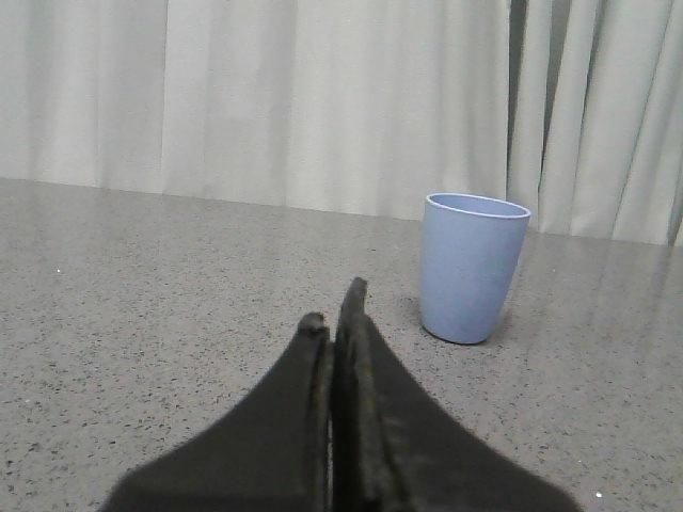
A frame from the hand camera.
- need width of the blue cup
- about 66 millimeters
- Check the length of the blue cup.
- about 122 millimeters
- How far does the blue cup lie from the point of view of this shot?
- about 369 millimeters
